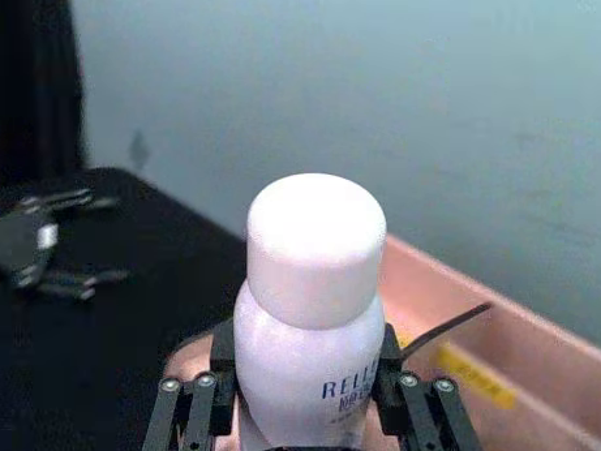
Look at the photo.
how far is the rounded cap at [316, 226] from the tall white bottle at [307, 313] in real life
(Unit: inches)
0.8

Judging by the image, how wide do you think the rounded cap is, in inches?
1.2

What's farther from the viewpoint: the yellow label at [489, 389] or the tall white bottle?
yellow label

